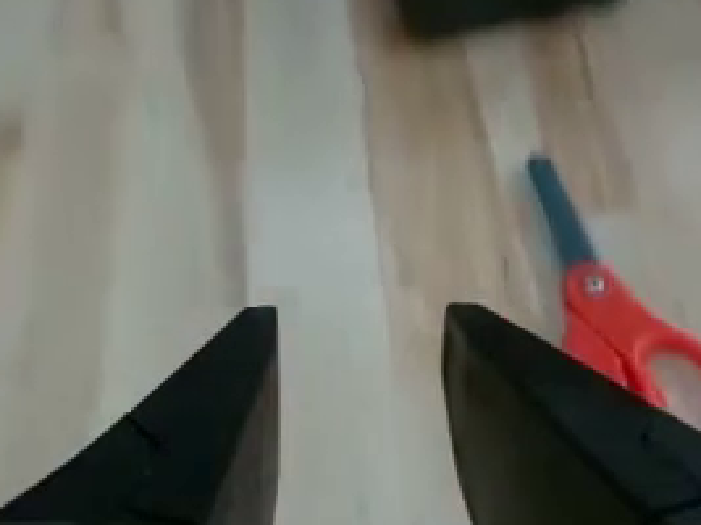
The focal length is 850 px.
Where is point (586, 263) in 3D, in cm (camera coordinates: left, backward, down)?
(-7.1, -26.6, 0.0)

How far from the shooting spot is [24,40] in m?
0.370

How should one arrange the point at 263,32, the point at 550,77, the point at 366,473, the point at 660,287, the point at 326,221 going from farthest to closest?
the point at 263,32 > the point at 550,77 > the point at 326,221 > the point at 660,287 > the point at 366,473

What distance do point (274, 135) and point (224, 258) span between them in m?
0.057

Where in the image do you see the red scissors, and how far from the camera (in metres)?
(639, 332), 0.250 metres

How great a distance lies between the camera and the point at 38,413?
26.2 cm

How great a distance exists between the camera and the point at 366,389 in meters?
0.254

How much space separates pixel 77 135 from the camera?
0.330 metres

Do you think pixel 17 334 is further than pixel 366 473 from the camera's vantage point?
Yes

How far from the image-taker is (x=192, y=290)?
0.281m

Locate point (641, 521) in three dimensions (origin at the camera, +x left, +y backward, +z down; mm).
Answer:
(-21, -66, 19)

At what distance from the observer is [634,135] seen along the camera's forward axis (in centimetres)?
29.8

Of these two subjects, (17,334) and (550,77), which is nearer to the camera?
(17,334)

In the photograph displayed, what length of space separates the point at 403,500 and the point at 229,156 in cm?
14.2

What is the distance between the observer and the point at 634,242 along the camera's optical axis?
0.895 feet

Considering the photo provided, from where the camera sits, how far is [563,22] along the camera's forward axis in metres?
0.333

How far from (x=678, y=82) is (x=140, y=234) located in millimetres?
198

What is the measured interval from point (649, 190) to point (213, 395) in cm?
23.2
